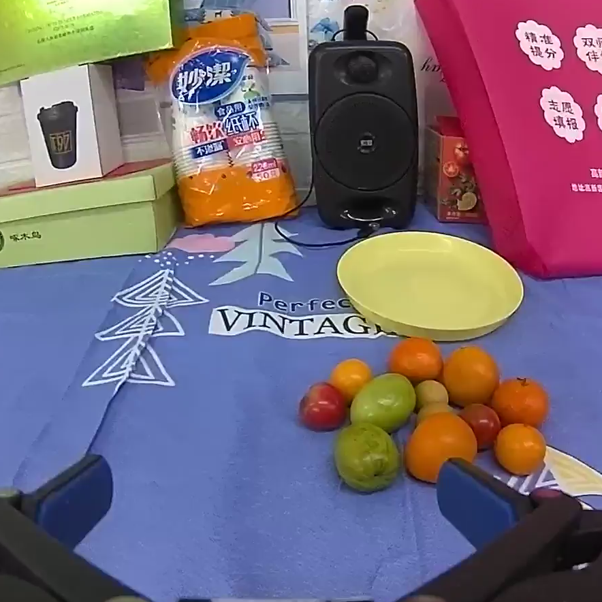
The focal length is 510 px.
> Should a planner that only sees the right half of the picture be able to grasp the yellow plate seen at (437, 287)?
yes
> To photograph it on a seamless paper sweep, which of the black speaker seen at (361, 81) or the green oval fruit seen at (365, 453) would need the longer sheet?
the black speaker
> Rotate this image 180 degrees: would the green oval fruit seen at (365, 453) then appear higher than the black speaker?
yes
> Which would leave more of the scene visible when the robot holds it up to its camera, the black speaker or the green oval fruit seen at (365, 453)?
the green oval fruit
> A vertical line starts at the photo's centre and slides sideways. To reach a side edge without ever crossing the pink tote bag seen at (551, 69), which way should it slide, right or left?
left
